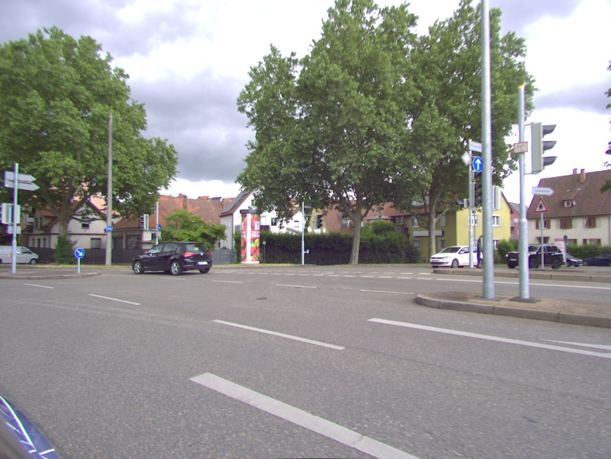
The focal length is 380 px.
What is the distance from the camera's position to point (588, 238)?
50194 mm

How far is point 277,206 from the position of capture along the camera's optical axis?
2968 centimetres

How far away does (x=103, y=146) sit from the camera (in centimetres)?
3086

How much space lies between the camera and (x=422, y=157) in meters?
25.5

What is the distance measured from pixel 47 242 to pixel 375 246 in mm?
39665

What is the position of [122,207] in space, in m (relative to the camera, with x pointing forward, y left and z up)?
(35.07, 16.55, 1.93)

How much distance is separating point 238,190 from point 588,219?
158 feet

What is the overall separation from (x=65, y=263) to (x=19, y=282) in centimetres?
2202

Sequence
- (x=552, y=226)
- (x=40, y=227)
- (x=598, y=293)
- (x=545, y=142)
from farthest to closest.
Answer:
(x=552, y=226)
(x=40, y=227)
(x=598, y=293)
(x=545, y=142)

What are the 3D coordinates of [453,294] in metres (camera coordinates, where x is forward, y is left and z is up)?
(7.93, -3.12, -1.33)

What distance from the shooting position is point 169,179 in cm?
3868

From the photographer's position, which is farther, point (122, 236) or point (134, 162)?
point (122, 236)

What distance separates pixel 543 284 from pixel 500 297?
387 centimetres

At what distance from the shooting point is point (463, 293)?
7859 mm

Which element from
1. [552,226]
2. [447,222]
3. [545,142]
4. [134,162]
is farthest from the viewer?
[552,226]

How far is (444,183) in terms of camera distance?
31.2 m

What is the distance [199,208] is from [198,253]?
178 ft

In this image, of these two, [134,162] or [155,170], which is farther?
[134,162]

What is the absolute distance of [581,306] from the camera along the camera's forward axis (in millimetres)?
6298

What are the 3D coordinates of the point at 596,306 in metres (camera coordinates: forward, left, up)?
(6.21, -4.86, -1.25)

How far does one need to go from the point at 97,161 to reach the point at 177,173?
39.3 feet

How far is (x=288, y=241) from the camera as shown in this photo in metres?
39.1

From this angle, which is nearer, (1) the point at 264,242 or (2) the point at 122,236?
(1) the point at 264,242
